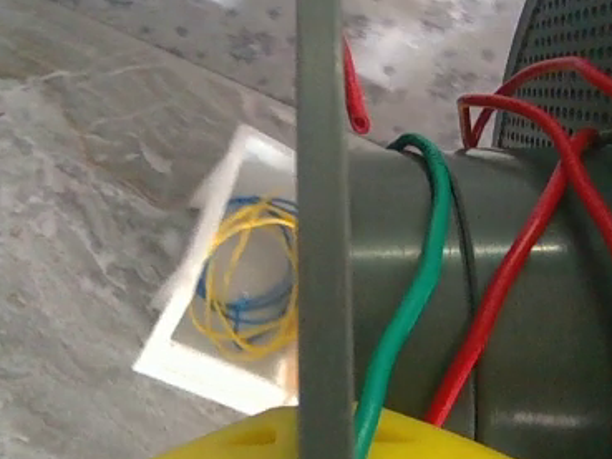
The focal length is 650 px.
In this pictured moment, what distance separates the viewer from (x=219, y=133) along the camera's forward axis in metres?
0.560

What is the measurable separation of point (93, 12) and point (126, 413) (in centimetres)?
33.6

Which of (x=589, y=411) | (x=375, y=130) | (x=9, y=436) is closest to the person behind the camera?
(x=589, y=411)

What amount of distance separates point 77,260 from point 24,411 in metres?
0.105

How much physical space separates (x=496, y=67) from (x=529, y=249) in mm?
491

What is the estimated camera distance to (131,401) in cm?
44.3

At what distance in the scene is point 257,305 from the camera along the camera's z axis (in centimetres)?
50.1

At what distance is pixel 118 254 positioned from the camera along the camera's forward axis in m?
0.476

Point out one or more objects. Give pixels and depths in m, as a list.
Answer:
- dark grey plastic spool (564,290): 0.112 m

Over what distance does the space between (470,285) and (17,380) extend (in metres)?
0.378

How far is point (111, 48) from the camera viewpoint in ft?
1.765

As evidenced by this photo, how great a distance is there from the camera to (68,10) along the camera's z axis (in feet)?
1.746

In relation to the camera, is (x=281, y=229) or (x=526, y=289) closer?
(x=526, y=289)

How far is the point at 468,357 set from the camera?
0.105 metres

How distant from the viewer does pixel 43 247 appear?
451 millimetres

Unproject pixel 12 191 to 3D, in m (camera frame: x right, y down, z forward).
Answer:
(-0.206, -0.027, 0.454)

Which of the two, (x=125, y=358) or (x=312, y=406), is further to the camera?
(x=125, y=358)

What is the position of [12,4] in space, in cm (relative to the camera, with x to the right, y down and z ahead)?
(-23.4, -18.0, 50.7)
